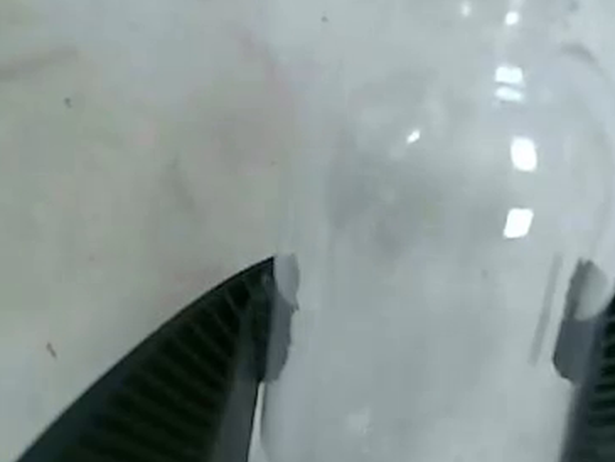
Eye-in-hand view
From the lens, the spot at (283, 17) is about 13cm away.
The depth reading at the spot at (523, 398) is 14cm.
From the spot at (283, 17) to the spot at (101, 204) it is 5cm.
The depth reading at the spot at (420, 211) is 13cm.
